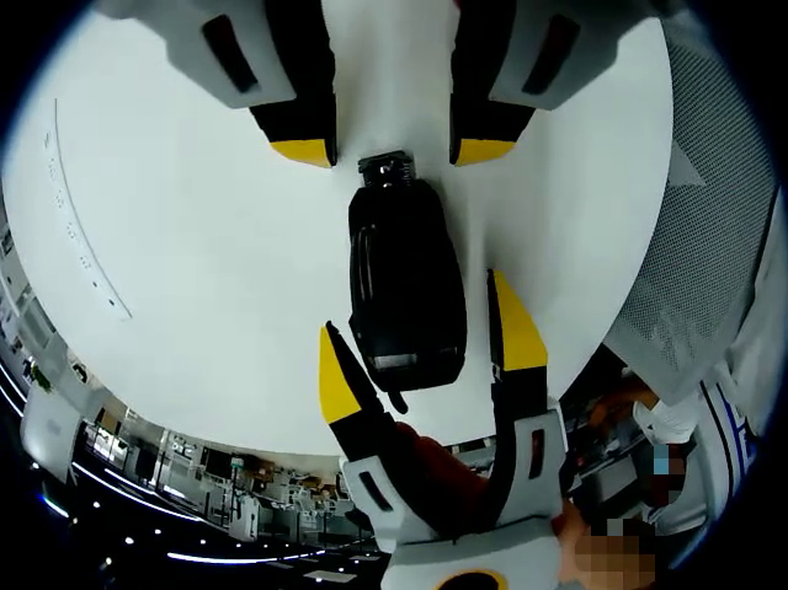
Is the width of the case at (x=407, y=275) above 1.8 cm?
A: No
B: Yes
B
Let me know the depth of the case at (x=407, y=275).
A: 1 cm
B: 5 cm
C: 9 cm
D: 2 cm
C
